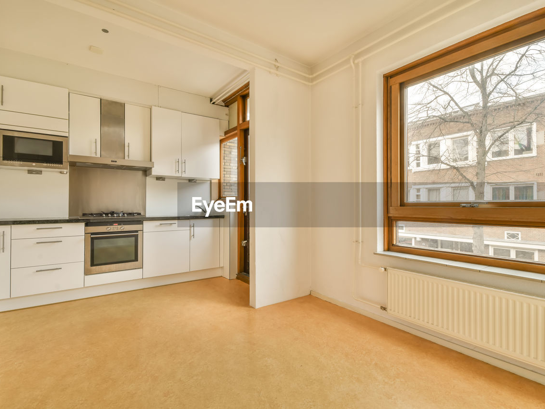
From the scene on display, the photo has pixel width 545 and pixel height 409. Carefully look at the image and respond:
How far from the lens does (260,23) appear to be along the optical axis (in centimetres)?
260

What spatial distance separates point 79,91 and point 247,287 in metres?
3.36

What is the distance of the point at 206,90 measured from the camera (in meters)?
4.12

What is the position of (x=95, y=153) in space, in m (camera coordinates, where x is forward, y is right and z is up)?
(3.50, -2.32, 0.67)

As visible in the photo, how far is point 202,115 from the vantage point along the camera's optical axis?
4.25 metres

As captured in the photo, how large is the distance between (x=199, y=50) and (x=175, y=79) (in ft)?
4.20

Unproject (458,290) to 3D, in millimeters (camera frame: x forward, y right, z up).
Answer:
(1995, 1366, -630)

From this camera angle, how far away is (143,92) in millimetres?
3814

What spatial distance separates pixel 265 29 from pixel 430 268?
2704 mm

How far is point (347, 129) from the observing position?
2.96 metres

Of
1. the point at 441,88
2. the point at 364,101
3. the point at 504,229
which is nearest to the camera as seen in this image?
the point at 504,229

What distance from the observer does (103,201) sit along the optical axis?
3748mm

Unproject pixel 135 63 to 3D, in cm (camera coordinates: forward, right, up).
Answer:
(329, -168, 173)

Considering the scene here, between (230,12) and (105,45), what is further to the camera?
(105,45)

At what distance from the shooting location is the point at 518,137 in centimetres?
193

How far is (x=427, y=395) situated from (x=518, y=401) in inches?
19.8

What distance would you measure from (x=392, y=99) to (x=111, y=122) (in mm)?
3477

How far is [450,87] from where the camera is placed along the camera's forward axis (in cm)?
231

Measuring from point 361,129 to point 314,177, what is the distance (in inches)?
33.5

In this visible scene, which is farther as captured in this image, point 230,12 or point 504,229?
point 230,12

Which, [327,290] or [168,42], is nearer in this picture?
[168,42]

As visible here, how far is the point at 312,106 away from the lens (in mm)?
3437

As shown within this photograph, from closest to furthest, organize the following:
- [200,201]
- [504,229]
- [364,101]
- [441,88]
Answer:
[504,229]
[441,88]
[364,101]
[200,201]
